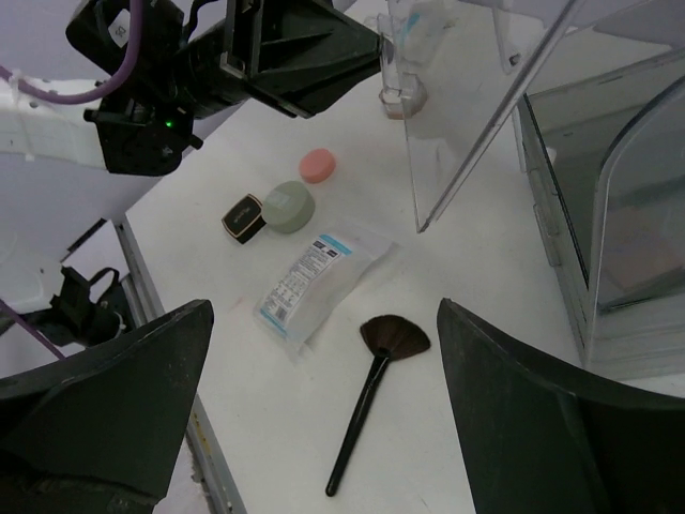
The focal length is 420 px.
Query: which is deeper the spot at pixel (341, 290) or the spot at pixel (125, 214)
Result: the spot at pixel (125, 214)
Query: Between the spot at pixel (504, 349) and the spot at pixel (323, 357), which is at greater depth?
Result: the spot at pixel (323, 357)
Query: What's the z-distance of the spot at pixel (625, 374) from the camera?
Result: 33.7 cm
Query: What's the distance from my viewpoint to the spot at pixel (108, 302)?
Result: 69.1 cm
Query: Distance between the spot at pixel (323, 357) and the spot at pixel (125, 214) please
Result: 58.4 cm
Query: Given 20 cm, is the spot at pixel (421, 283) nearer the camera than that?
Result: no
